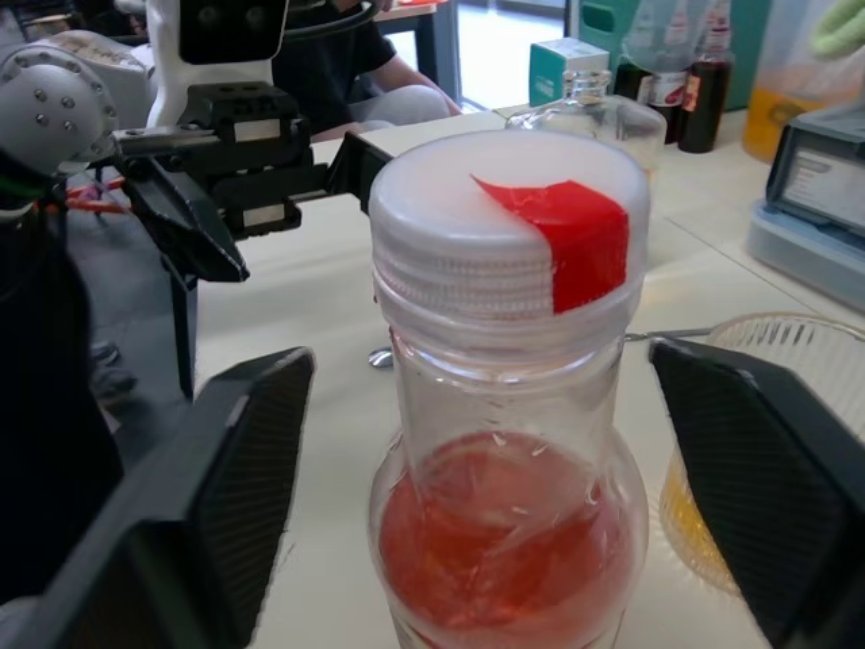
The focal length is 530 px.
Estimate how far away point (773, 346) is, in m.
0.196
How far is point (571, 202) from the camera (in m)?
0.063
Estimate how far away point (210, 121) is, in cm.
20.4
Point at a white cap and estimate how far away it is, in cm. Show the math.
Location: (469, 273)
Opposite edges: (373, 244), (645, 244)
Apparent size = 645 - 373 = 272 px
True size ≈ 3.4 cm
Depth = focal length · true size / apparent size = 530 · 3.4 / 272 = 6.6 cm
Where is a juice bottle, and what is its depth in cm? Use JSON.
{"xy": [484, 330], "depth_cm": 6.4}
